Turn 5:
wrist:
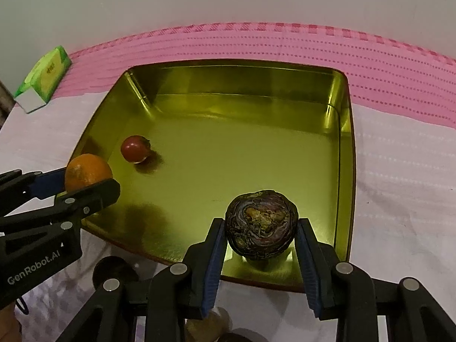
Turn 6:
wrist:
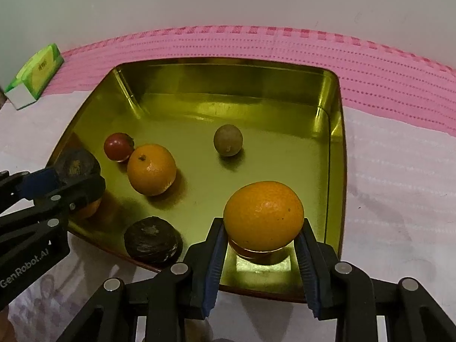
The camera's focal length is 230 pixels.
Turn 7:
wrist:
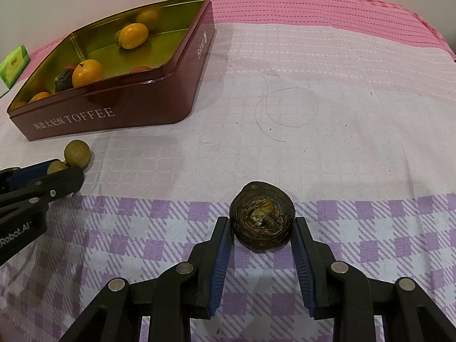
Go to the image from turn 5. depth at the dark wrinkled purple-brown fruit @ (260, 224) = 106 millimetres.
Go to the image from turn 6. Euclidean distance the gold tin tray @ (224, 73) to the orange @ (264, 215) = 159 millimetres.
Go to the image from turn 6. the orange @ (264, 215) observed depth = 97 millimetres.
